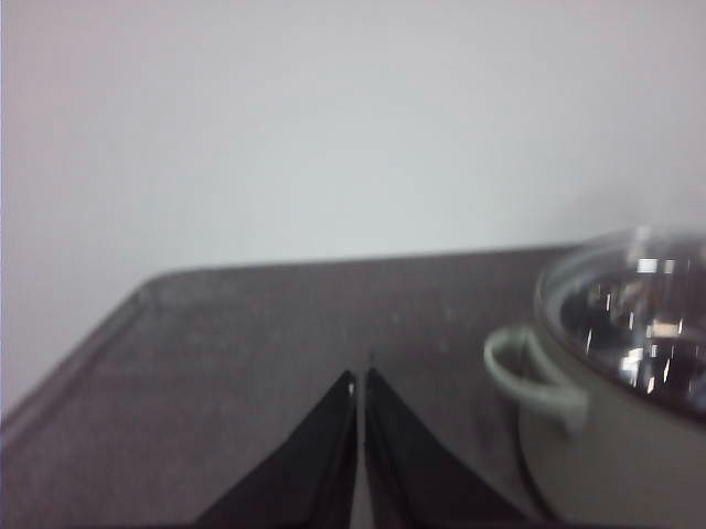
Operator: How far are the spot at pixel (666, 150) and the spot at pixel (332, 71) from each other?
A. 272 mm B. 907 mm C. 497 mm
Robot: C.
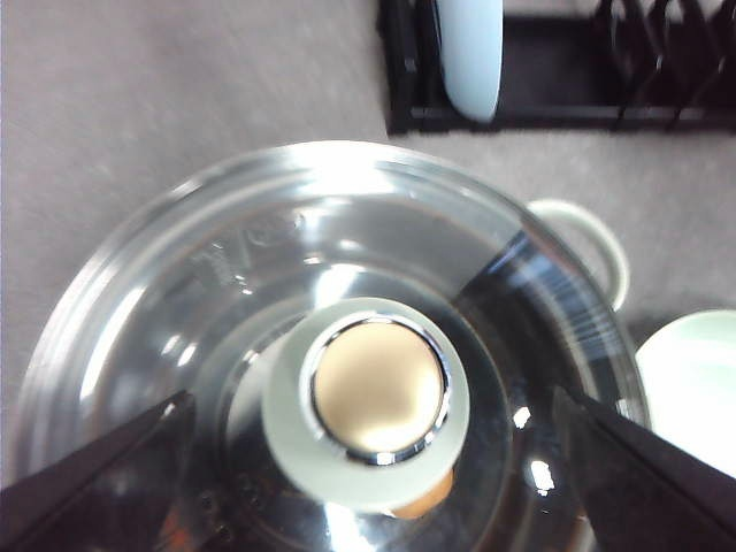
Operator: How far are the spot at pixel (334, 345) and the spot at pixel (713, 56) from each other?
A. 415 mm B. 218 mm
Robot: A.
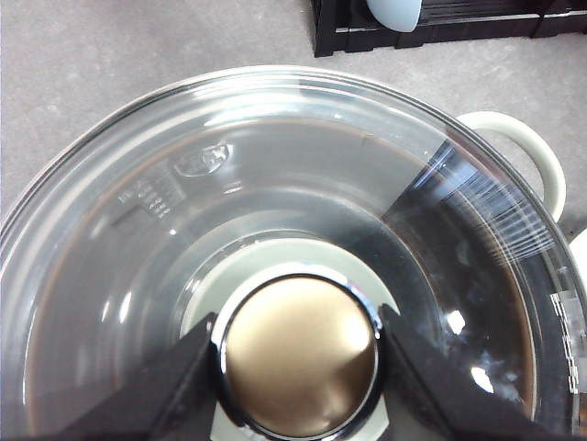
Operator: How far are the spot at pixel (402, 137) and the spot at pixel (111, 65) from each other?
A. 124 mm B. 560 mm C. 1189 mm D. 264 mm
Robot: D.
